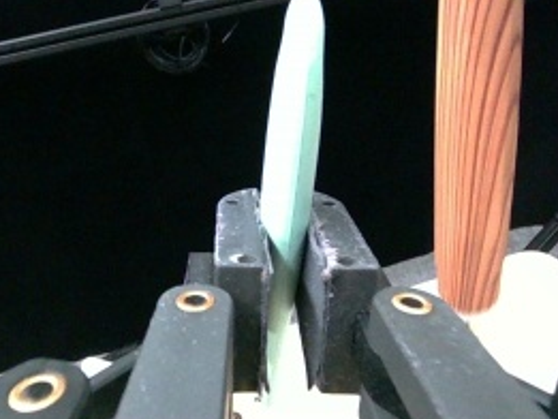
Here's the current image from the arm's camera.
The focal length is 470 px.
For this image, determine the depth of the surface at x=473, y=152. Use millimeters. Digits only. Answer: 115
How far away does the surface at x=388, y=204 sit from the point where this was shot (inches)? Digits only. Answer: 48.3
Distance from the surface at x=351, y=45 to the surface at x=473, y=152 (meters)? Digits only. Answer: 0.966
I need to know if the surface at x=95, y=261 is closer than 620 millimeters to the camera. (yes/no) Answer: No
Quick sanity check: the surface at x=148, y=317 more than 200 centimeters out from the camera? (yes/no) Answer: No
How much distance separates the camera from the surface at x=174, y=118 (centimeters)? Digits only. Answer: 98.1
